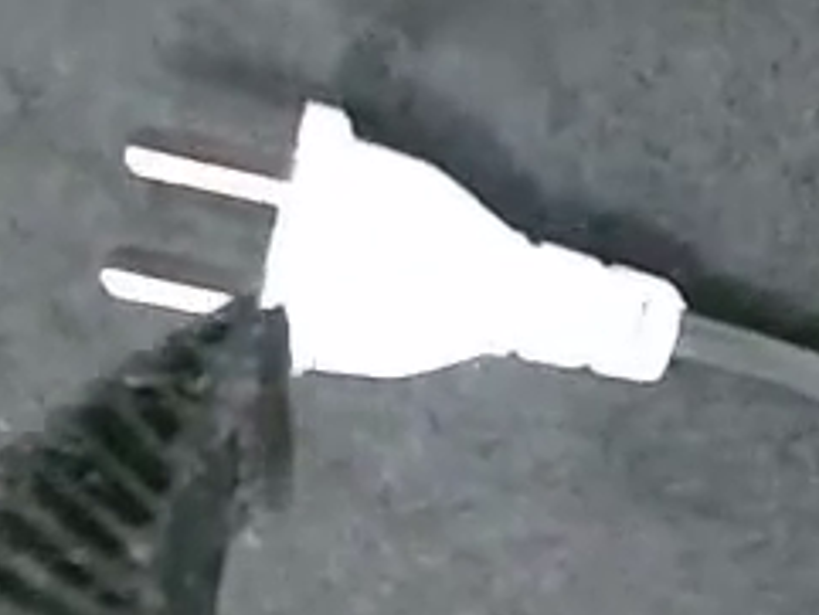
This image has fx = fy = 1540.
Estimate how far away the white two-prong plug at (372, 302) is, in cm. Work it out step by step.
Physical span: about 2.2 cm
Opposite edges: (334, 376), (442, 172)
Apparent span = sqrt((442 - 334)^2 + (376 - 172)^2) = 231 px
Depth = focal length * physical span / apparent span = 1540 * 2.2 / 231 = 14.7 cm
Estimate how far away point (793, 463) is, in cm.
15.4
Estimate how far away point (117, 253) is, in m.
0.152
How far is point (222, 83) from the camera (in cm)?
14.3
